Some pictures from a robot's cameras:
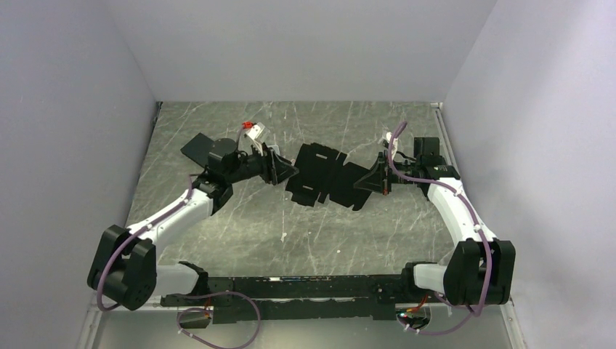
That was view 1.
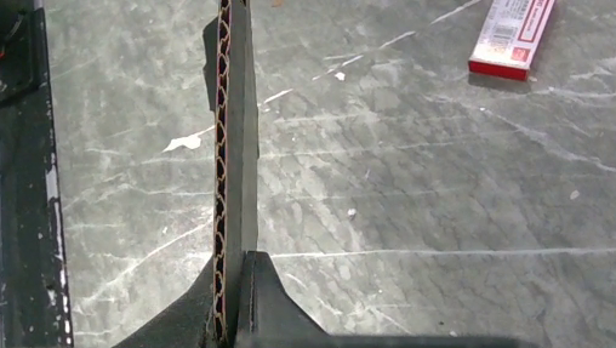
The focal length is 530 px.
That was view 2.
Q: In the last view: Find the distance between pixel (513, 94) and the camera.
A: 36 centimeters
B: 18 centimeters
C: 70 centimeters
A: A
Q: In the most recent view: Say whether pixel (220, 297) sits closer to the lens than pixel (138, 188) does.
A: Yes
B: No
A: A
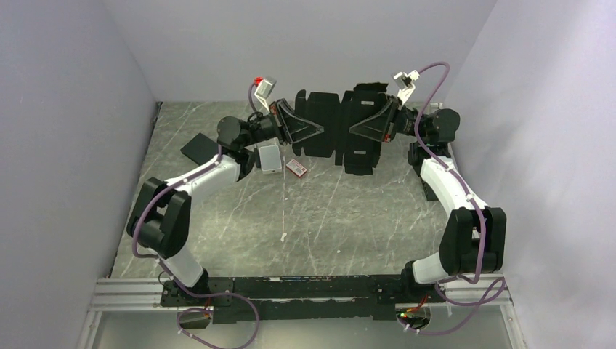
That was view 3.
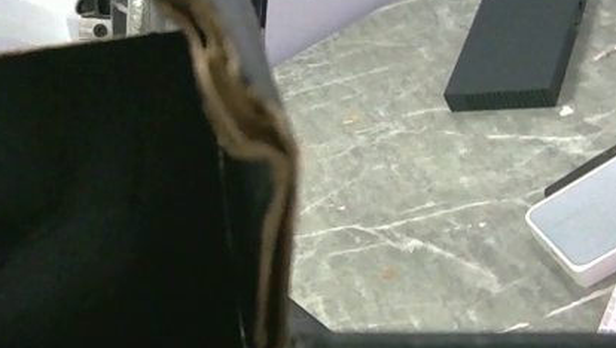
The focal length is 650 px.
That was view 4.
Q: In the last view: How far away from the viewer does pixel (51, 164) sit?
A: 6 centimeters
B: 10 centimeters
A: A
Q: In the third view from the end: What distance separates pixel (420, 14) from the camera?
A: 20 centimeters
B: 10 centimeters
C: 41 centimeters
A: C
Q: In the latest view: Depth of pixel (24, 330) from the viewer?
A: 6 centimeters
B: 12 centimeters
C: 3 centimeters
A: A
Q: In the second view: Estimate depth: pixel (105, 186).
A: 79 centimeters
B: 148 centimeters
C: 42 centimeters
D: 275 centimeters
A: C
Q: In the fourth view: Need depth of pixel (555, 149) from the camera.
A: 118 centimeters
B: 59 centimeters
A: B
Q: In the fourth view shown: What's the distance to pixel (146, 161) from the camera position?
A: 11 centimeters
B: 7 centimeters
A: B
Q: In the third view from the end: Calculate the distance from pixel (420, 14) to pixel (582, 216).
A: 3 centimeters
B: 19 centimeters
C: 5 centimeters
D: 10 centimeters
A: B
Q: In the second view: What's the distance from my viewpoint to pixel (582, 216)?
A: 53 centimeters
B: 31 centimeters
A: B
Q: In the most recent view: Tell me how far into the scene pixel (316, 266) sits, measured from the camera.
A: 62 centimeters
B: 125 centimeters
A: A
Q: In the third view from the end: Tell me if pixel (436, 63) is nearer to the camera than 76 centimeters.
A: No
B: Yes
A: B
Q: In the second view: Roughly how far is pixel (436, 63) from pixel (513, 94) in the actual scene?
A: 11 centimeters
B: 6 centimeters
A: B
